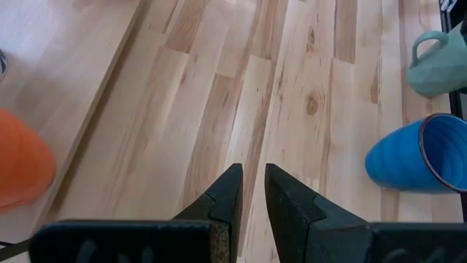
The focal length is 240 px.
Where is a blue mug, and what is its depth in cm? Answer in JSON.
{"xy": [416, 161], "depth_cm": 24.8}
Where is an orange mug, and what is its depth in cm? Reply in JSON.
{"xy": [26, 156], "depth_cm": 17.7}
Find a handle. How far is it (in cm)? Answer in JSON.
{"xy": [430, 35], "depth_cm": 34.6}
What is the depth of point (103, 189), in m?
0.27
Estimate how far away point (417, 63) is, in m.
0.39
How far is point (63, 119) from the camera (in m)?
0.24
